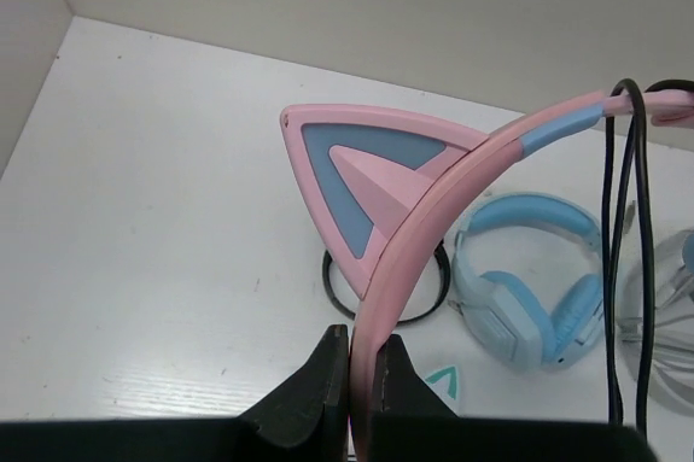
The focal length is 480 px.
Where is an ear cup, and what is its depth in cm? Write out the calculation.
Location: (515, 287)
Edges: (496, 270), (554, 348)
Span in the image = sqrt((554 - 496)^2 + (348 - 270)^2) = 97 px
Physical span: about 10.2 cm
Depth = focal length * physical span / span in the image = 480 * 10.2 / 97 = 50.5 cm
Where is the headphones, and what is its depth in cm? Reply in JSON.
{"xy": [502, 313], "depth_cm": 48.3}
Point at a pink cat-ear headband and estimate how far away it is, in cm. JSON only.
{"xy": [388, 179], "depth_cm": 12.1}
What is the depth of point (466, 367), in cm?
55.3
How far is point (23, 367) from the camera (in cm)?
47.3
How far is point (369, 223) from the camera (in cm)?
12.3
